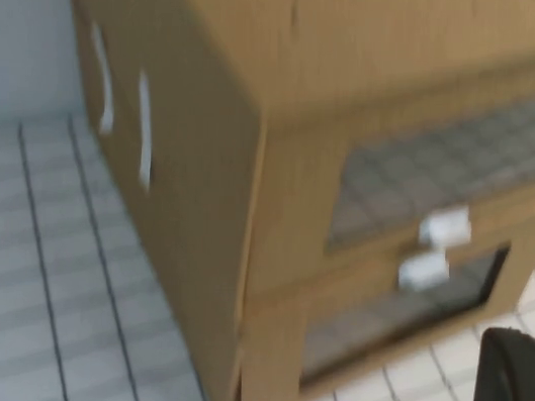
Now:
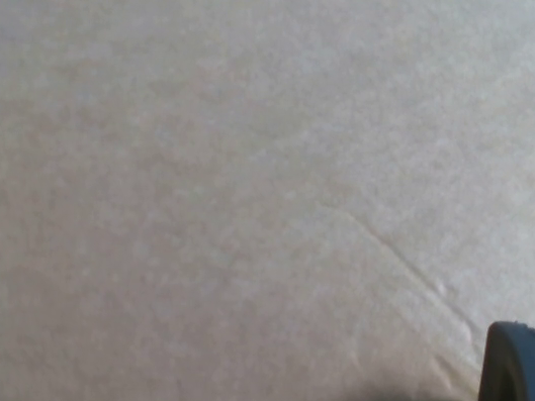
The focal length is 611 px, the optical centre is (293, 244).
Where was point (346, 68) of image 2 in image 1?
out of view
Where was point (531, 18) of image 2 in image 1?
out of view
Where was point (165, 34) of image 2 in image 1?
out of view
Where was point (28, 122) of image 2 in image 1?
out of view
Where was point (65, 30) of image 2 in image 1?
out of view
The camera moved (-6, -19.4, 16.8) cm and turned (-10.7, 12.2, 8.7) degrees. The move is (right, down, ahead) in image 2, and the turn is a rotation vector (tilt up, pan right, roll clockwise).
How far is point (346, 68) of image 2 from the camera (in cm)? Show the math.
In image 1: out of view, so can't triangulate
Depth ≈ 23.0 cm
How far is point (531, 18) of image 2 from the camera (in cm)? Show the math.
In image 1: out of view, so can't triangulate
Depth ≈ 27.3 cm
